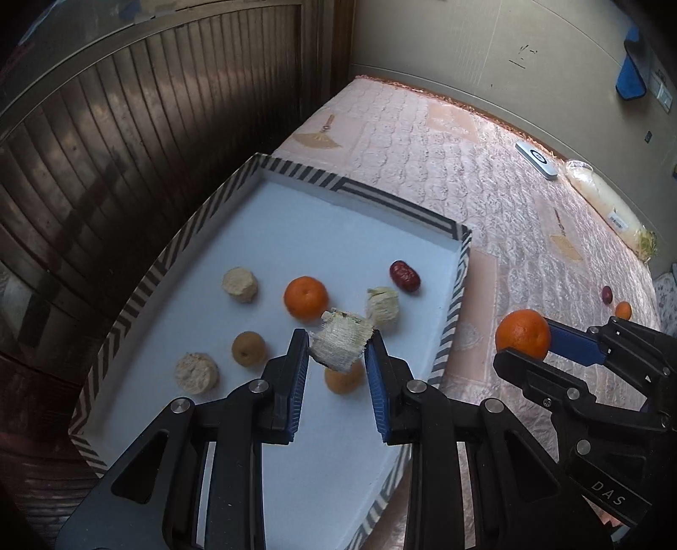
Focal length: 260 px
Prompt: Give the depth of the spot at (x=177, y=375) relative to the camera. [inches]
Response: 5.8 inches.

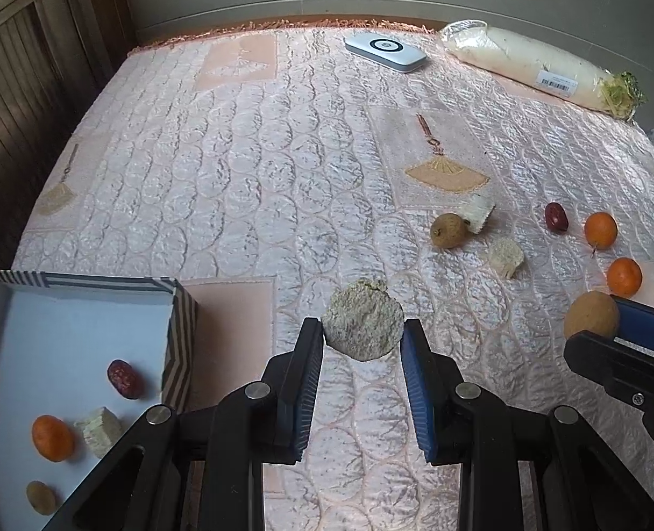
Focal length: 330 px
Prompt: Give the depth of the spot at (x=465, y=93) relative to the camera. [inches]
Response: 12.8 inches.

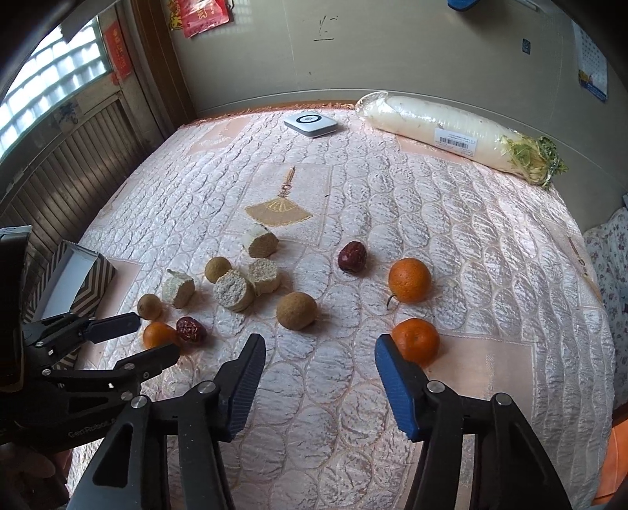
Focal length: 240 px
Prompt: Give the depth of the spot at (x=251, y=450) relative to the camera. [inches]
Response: 5.1 inches.

